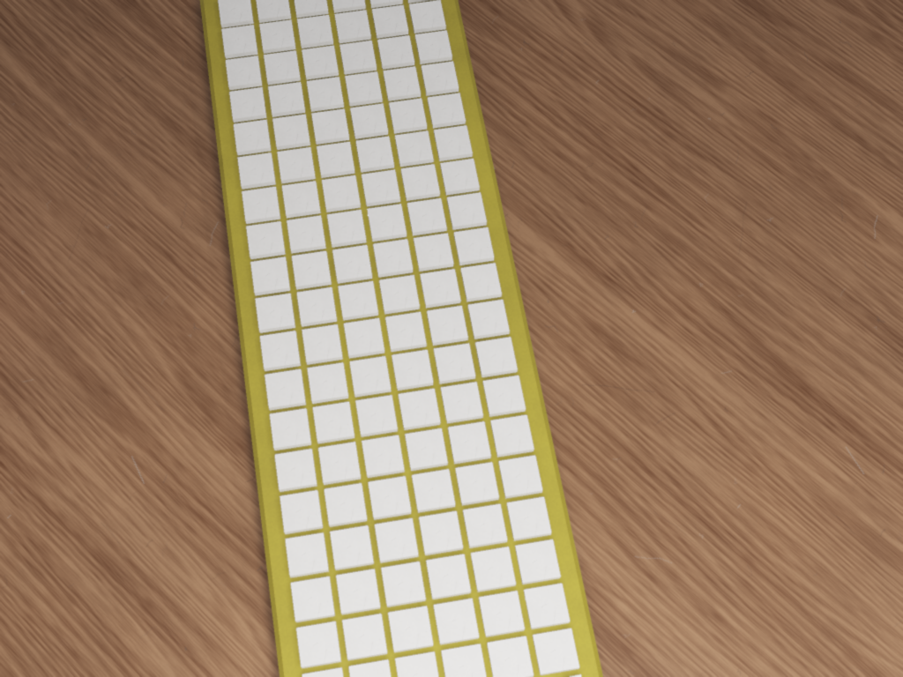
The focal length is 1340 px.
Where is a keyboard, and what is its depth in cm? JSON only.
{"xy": [387, 351], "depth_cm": 60.4}
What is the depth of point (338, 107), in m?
0.66
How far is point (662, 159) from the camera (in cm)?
66.4
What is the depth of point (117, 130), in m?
0.67
